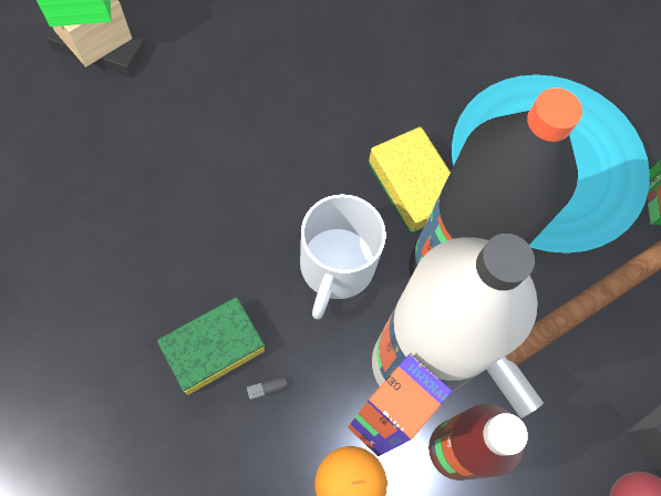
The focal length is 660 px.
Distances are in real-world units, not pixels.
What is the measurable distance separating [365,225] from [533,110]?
10.92 inches

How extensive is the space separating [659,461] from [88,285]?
23.09 inches

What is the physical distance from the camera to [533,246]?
2.307 feet

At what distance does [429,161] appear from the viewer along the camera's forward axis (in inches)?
28.13

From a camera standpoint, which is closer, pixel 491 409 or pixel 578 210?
pixel 491 409

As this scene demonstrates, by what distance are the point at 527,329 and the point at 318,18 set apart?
0.53m

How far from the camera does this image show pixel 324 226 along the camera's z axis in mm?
699

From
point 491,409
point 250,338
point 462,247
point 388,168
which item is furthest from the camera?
point 388,168

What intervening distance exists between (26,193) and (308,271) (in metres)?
0.32

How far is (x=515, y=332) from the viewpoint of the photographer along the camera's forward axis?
42.9 cm

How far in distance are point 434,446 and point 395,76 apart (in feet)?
1.40

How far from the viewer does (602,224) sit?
72.3 centimetres

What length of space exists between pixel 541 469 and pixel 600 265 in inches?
9.03

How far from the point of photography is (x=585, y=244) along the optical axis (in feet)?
2.33

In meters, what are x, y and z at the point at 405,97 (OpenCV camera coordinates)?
(0.089, -0.177, 0.782)

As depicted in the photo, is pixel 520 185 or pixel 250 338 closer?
pixel 520 185

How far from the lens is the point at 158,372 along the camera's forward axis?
25.72 inches

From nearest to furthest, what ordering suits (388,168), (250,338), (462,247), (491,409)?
(462,247)
(491,409)
(250,338)
(388,168)

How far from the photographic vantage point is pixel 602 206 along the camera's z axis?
73.6 cm

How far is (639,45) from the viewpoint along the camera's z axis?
0.83 metres

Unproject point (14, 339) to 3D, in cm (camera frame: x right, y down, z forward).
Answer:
(-31.2, 9.0, 65.7)

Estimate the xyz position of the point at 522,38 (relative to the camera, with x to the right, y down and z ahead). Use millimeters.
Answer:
(238, -260, 823)
